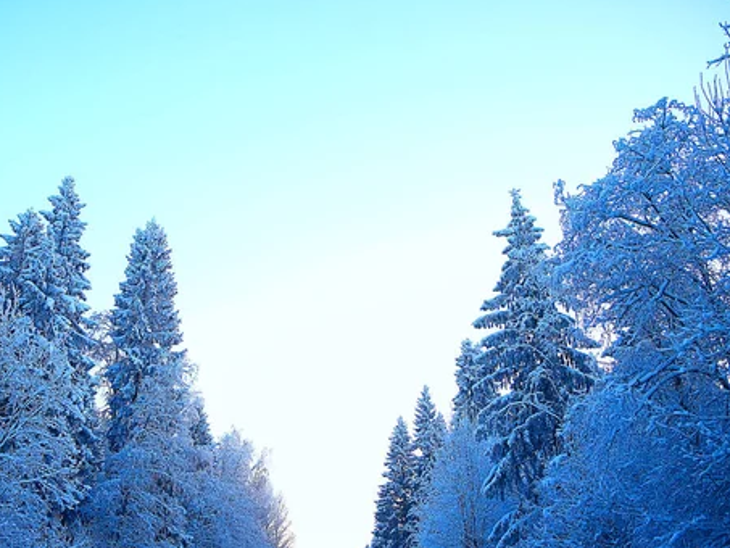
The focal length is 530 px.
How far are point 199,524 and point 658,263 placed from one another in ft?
88.3

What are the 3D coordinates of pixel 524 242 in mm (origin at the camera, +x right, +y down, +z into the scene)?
(6263, -1222, 21789)

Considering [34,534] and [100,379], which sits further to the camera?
[100,379]

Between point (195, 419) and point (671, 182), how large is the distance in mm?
21966

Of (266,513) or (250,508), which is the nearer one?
(250,508)

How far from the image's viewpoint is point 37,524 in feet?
44.8

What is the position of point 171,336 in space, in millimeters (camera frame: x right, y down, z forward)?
(-9625, 3092, 25597)

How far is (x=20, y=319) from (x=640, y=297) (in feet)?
53.2

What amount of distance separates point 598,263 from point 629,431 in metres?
2.83

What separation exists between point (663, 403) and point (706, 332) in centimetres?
215

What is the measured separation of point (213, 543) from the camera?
28.0 metres

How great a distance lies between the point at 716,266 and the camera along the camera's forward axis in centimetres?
929

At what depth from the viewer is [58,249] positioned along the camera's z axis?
21.6 m

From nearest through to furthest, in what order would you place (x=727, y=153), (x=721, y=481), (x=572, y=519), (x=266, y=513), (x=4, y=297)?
(x=721, y=481)
(x=727, y=153)
(x=572, y=519)
(x=4, y=297)
(x=266, y=513)

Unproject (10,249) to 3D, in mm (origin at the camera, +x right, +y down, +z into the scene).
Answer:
(-14504, -1022, 20604)

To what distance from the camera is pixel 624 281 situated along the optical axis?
9.57 meters

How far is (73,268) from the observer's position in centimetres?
2200

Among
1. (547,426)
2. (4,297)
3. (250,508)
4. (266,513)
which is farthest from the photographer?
(266,513)

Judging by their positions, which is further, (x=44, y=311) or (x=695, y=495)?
(x=44, y=311)

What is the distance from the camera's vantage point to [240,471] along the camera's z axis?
42453 mm

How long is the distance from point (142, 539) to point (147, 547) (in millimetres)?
400

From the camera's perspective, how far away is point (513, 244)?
2201cm

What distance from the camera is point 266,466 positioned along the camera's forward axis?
175 feet
